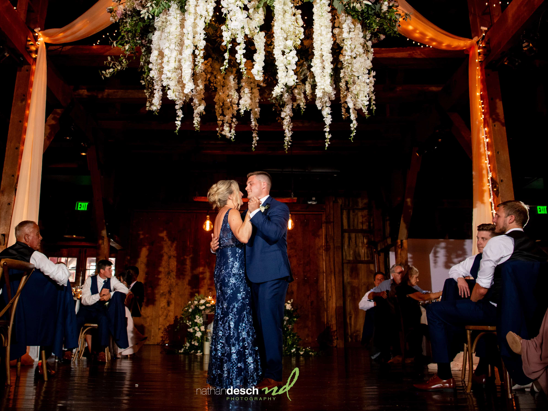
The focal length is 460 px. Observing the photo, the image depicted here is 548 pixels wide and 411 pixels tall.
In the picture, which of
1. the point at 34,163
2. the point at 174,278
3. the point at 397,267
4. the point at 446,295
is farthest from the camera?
the point at 174,278

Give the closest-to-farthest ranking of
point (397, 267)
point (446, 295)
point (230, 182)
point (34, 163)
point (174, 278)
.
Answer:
point (230, 182), point (446, 295), point (34, 163), point (397, 267), point (174, 278)

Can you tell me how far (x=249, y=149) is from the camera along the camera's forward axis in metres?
9.07

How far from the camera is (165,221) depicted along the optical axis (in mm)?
9905

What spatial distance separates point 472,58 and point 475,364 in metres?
3.32

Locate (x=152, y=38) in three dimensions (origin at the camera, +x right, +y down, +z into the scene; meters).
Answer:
(-0.91, -1.25, 3.42)

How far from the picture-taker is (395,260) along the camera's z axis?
9.01 metres

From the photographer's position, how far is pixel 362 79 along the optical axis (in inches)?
144

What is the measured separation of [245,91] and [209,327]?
4.70 metres

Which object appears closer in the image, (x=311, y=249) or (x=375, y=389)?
(x=375, y=389)

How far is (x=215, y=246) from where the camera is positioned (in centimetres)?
325

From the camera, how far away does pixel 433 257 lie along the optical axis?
10.0 meters

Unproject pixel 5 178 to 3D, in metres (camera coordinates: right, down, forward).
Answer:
(-2.82, -0.28, 4.72)

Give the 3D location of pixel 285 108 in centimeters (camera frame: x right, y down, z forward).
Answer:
(10, -87, 417)

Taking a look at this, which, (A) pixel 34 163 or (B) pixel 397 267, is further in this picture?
(B) pixel 397 267

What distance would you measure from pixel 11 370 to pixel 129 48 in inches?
119

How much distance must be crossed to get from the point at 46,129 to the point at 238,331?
4528 mm

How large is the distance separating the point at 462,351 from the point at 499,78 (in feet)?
12.9

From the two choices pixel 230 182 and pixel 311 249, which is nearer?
pixel 230 182

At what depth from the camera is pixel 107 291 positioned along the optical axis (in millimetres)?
6012

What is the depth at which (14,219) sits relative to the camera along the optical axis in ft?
14.9

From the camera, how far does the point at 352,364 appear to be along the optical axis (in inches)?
222

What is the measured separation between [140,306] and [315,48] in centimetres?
640
